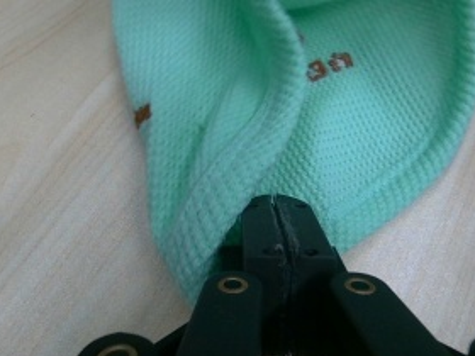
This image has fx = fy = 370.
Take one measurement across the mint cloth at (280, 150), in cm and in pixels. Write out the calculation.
Physical size ≈ 9.3 cm
Endpoints: (146, 150), (455, 150)
Size in pixels = 455 - 146 = 309 px
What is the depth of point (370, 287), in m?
0.070
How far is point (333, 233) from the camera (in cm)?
9.9
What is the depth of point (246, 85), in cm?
10.6
